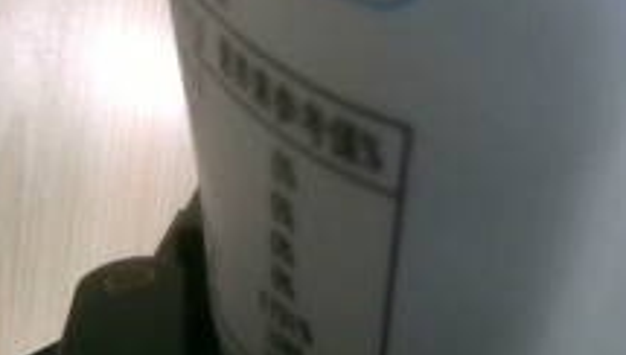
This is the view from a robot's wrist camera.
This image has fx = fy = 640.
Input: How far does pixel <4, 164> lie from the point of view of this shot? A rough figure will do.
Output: Estimated at 7 inches.
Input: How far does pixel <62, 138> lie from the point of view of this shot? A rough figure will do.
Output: Estimated at 9 inches.
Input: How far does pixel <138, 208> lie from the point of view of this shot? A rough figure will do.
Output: Estimated at 11 inches.
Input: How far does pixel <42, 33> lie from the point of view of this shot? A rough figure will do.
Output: Estimated at 8 inches.
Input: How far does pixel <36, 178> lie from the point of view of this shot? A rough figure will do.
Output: Estimated at 8 inches.
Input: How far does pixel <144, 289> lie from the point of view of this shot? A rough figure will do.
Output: Estimated at 3 inches.
